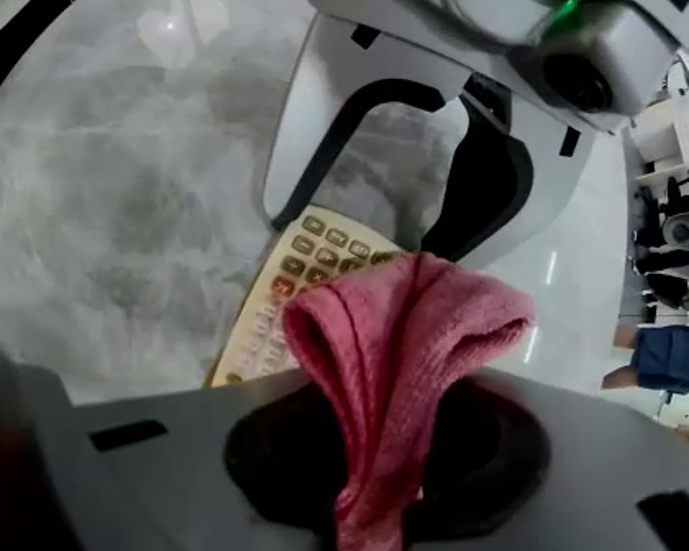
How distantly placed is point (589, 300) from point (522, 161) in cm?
24.0

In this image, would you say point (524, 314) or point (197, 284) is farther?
point (197, 284)

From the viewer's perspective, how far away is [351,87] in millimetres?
61

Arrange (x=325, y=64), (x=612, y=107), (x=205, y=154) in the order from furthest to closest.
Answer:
1. (x=205, y=154)
2. (x=325, y=64)
3. (x=612, y=107)

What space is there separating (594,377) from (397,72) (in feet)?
1.163

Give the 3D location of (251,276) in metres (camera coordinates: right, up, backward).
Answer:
(-0.048, -0.001, -0.129)

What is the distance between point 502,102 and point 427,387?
0.301 ft

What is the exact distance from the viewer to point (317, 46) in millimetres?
54

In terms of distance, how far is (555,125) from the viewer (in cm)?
5.1

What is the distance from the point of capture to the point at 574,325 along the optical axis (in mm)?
180

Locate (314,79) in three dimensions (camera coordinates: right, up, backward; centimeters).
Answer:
(-1.2, 5.8, -6.2)

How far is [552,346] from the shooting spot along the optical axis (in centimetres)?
17.3

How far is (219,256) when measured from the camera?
12.6cm

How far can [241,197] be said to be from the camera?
127mm

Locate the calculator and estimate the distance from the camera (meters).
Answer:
(286, 287), 0.115 meters

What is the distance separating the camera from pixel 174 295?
12.3 cm

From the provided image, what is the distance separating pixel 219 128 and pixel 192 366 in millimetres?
129

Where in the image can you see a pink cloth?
(402, 333)

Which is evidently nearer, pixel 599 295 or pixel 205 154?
pixel 205 154
